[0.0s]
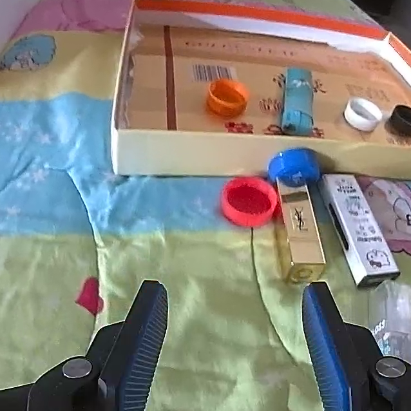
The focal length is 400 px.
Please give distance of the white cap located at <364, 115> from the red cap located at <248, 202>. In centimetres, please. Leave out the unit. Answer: 15.6
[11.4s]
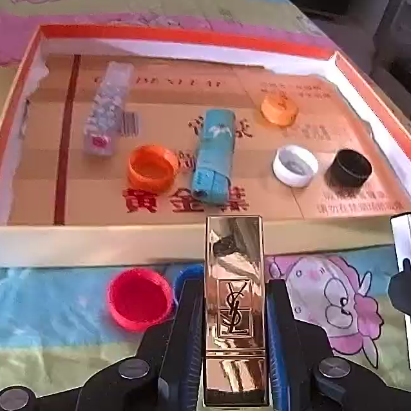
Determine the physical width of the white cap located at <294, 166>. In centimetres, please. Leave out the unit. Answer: 3.2
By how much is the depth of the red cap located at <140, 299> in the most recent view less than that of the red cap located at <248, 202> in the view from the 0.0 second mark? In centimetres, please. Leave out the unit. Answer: 4.6
